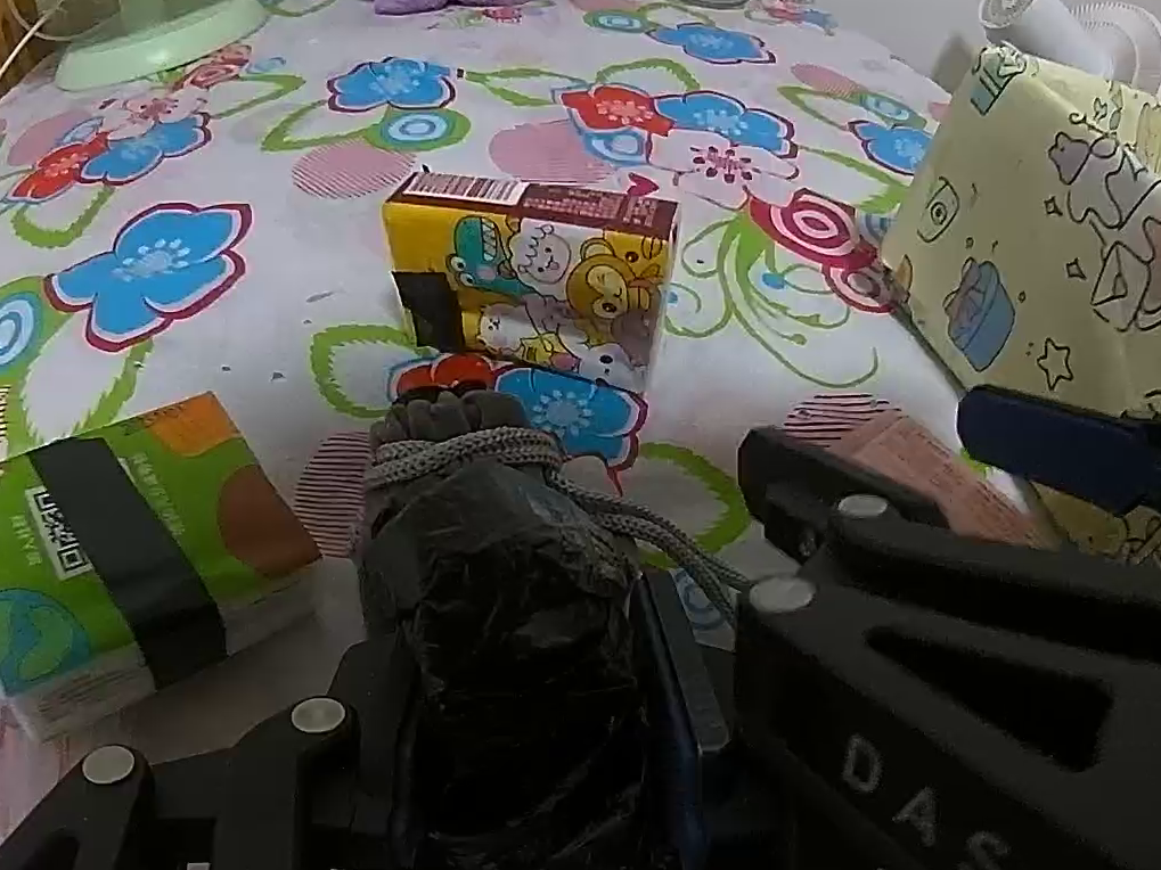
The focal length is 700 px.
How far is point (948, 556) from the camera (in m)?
0.072
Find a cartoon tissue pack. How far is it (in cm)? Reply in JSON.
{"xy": [508, 270], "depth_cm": 17.4}
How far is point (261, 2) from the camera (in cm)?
49.0
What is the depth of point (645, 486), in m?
0.172
